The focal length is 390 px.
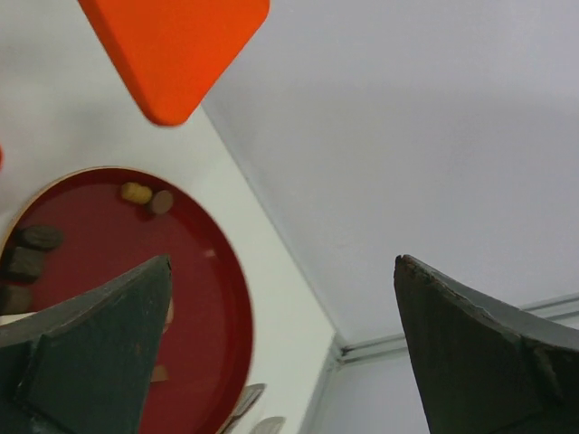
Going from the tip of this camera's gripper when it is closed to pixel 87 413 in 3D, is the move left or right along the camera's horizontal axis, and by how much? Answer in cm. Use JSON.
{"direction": "left", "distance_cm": 4.2}

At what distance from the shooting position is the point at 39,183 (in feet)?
1.20

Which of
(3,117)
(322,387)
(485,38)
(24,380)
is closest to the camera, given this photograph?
(24,380)

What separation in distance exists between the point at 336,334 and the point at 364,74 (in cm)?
47.4

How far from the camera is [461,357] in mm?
93

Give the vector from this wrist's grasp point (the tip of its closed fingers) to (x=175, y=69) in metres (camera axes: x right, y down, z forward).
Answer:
(-0.068, -0.109, 0.093)

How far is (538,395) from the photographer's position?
65mm

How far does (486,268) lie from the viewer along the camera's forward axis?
0.64m

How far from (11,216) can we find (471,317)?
37.7cm

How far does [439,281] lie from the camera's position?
11.2 cm

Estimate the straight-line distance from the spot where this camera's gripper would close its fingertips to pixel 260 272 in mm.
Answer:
463

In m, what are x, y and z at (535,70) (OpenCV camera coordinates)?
(0.322, -0.191, 0.511)

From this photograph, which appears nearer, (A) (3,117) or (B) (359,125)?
(A) (3,117)

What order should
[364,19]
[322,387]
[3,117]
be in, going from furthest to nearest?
[322,387]
[364,19]
[3,117]

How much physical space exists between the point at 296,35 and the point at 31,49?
34.5 centimetres

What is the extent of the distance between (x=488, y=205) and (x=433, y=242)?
0.334 feet

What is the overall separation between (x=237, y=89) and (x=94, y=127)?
26.3 cm

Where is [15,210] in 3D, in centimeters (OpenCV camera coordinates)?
(-24.1, -0.6, 34.0)

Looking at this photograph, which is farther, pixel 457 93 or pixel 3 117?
pixel 457 93

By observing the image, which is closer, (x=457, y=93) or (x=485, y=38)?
(x=485, y=38)

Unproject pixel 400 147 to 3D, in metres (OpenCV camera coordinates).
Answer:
(0.170, -0.106, 0.602)

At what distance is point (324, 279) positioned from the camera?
0.74 m

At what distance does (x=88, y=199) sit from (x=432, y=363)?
0.38 metres

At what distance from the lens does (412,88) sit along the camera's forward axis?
1.849 ft

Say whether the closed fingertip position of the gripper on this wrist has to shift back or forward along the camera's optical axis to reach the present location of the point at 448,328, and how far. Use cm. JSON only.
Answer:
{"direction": "back", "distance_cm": 4.8}

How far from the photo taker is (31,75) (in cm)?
40.2

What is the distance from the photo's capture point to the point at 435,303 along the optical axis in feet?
0.36
